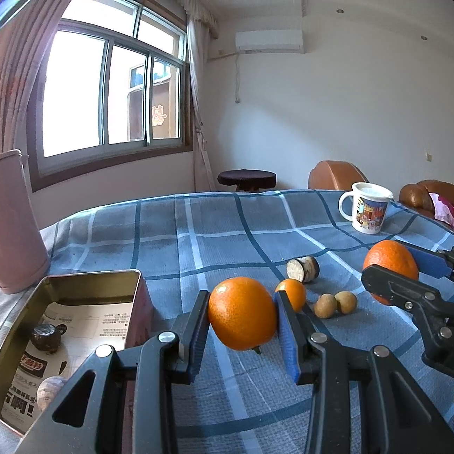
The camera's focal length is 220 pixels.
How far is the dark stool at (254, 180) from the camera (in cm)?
224.8
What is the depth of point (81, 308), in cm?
20.6
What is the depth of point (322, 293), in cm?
25.3
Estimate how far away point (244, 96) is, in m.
2.17
